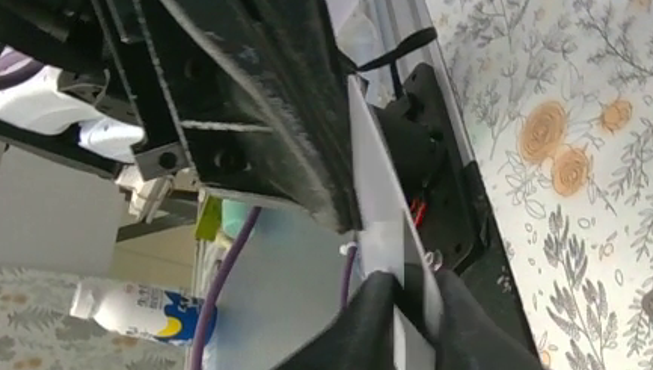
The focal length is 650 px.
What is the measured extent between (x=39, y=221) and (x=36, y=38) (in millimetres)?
2329

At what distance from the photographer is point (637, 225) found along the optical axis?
0.966ft

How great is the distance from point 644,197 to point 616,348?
0.073 meters

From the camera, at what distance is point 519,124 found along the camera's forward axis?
0.400 meters

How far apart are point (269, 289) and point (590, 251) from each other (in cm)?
44.2

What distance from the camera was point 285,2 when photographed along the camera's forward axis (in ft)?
0.618

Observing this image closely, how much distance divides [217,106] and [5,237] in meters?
2.402

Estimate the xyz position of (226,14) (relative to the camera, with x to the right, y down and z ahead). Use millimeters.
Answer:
(-26, -46, 184)

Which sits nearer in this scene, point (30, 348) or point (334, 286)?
point (334, 286)

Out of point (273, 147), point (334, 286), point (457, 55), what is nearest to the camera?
point (273, 147)

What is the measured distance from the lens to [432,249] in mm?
434

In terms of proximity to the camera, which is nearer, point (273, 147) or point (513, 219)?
point (273, 147)

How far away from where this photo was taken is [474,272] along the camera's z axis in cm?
39.8

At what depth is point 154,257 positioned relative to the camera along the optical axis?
2571 millimetres

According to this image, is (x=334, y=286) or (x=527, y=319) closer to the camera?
(x=527, y=319)

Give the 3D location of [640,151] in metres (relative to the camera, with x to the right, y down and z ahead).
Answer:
(0.155, -0.017, 0.306)

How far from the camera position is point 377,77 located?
1.971 feet

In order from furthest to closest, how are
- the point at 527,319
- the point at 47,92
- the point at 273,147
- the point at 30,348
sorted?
the point at 30,348
the point at 47,92
the point at 527,319
the point at 273,147

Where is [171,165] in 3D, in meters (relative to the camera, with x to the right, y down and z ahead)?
(-0.051, -0.006, 0.229)

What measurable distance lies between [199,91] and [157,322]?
63.7 cm

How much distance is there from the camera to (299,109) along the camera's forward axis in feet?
0.556

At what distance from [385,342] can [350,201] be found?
4.9 cm

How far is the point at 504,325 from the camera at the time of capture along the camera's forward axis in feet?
1.174
